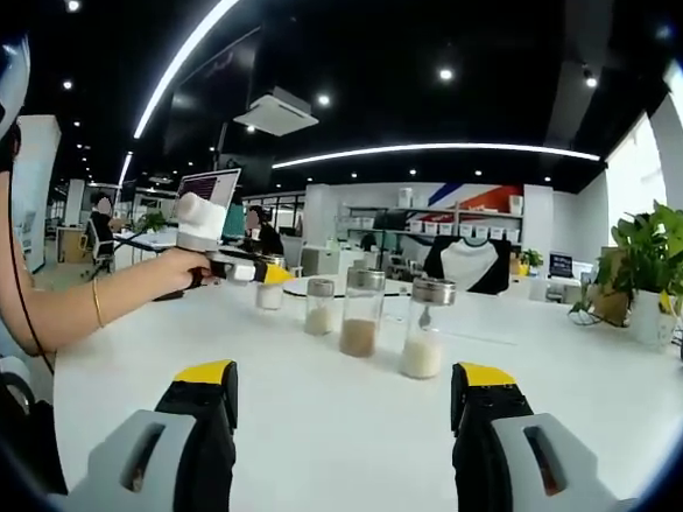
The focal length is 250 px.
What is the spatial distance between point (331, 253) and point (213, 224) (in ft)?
10.94

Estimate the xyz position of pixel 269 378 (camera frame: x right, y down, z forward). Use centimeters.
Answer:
(-8.0, 13.7, 24.5)

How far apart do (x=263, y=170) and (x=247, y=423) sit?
6.599 ft

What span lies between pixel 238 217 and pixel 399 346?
1.73 m

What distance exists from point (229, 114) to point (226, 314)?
555mm

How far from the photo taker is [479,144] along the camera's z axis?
302.9 centimetres

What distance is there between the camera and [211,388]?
0.251 ft

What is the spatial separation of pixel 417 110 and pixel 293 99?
67.58 inches

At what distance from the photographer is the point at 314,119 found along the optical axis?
2.96m

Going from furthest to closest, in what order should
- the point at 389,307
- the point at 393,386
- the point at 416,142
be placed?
1. the point at 416,142
2. the point at 389,307
3. the point at 393,386

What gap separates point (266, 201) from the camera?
5.56m

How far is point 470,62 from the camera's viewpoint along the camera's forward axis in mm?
1710

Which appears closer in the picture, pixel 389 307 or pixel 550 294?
pixel 389 307

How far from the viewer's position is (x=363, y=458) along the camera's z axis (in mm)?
139

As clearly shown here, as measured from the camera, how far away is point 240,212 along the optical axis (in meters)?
1.79

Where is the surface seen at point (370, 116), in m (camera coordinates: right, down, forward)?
(0.431, -2.128, 3.310)

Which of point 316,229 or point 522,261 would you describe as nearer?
point 522,261

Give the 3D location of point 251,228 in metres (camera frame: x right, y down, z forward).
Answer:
(-0.765, -0.237, 1.986)

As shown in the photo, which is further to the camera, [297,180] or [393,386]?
[297,180]

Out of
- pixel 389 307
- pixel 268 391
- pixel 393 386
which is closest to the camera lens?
pixel 268 391

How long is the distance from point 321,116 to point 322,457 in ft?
13.26

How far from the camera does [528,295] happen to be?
85.20 inches

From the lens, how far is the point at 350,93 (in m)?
2.77
